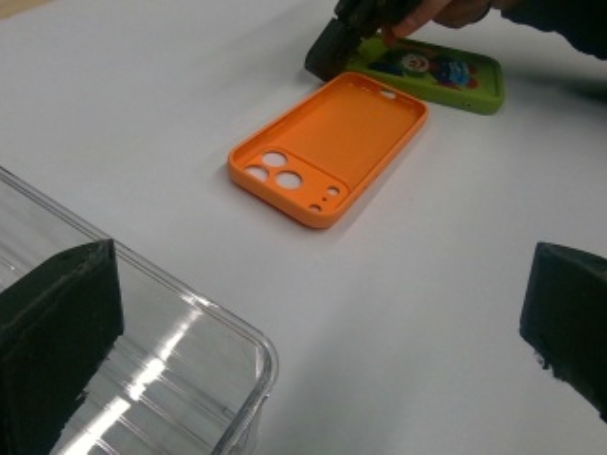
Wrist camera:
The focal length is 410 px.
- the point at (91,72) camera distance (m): 0.30
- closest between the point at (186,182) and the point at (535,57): point at (186,182)
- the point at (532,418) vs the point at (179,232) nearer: point at (532,418)
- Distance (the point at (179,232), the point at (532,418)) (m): 0.19
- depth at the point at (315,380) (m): 0.18
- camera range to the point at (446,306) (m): 0.21
